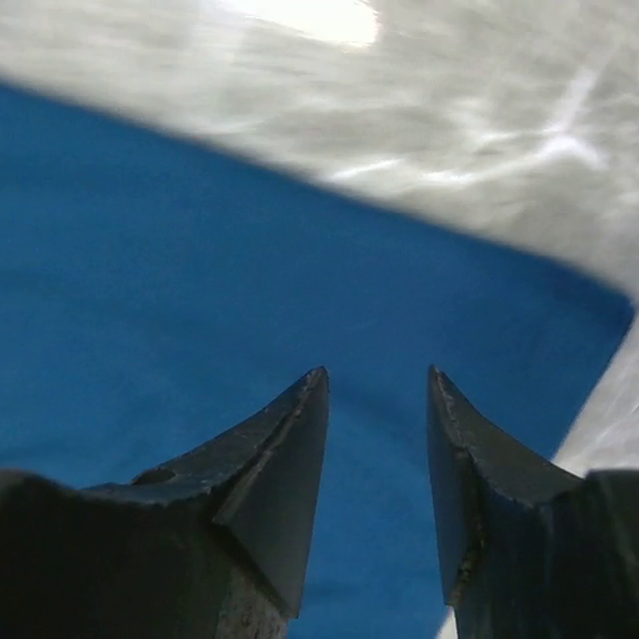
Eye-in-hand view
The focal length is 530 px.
How far from the tips of my gripper is the blue cloth at pixel (153, 280)? Measure in m. Leave out the unit.

0.14

